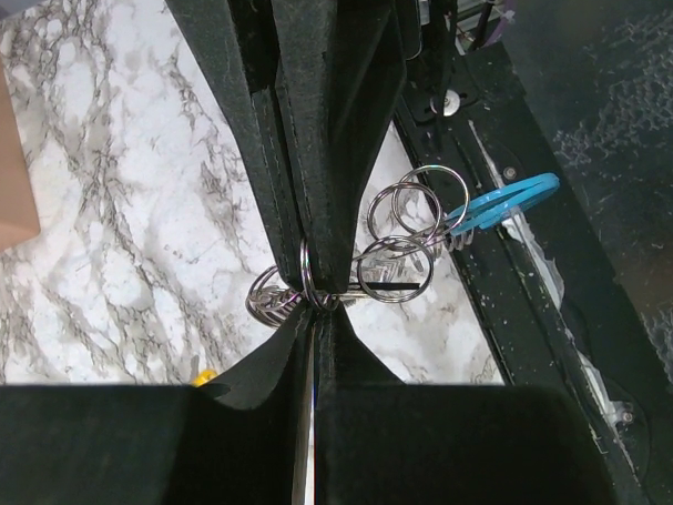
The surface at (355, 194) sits 0.121 metres from the camera.
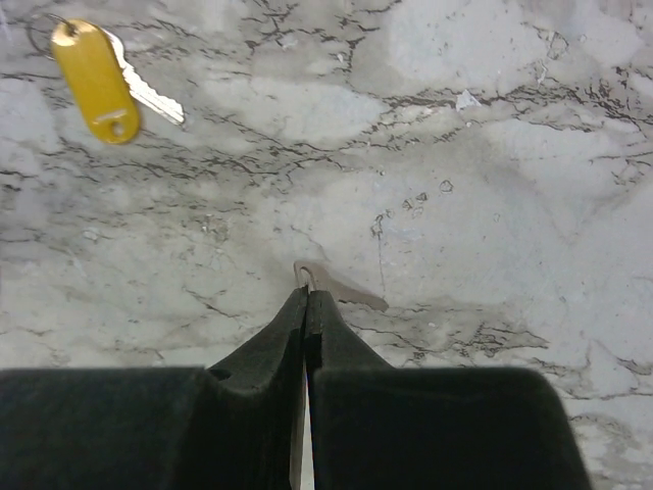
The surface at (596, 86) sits 0.171 metres from the camera.
